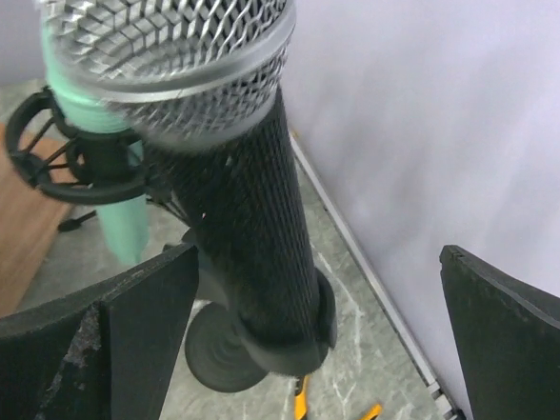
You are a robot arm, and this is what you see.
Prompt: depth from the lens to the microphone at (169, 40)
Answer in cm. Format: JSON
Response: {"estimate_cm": 7.5}

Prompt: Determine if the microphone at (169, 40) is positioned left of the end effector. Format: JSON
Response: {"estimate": true}

